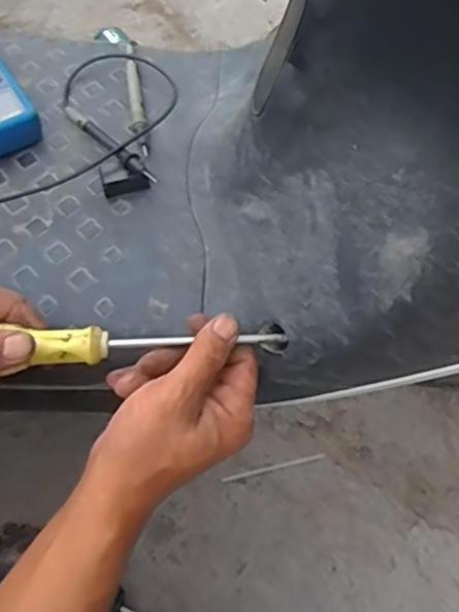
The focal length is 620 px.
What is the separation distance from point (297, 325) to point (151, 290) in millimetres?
116

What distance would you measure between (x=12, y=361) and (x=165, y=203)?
0.167 metres

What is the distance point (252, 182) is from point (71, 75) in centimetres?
21.3

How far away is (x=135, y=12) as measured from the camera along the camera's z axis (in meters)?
1.004

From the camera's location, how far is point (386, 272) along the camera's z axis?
33.0 cm

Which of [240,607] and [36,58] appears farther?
[240,607]

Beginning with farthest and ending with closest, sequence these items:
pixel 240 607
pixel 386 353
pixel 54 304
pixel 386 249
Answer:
pixel 240 607, pixel 54 304, pixel 386 353, pixel 386 249

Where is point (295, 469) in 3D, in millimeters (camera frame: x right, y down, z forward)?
(78, 180, 745)

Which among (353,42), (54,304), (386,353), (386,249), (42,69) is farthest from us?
(42,69)

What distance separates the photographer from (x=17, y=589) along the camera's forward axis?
1.257 feet

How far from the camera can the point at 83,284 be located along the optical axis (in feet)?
1.505

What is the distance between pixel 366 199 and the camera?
1.117 ft

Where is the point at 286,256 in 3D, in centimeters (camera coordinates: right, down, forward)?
(3.9, -3.4, 41.4)

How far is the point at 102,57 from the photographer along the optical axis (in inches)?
21.05

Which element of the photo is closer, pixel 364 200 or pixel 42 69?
pixel 364 200

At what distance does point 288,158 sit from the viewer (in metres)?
0.397

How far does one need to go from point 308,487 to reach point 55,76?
20.14 inches

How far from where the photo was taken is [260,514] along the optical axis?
0.724m

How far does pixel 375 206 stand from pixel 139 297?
7.62 inches

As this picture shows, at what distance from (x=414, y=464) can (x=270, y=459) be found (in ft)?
0.547

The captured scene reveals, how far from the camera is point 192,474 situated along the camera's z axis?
39.6 cm

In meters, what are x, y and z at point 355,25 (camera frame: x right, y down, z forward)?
(0.062, -0.138, 0.285)

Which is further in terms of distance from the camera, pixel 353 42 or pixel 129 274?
pixel 129 274
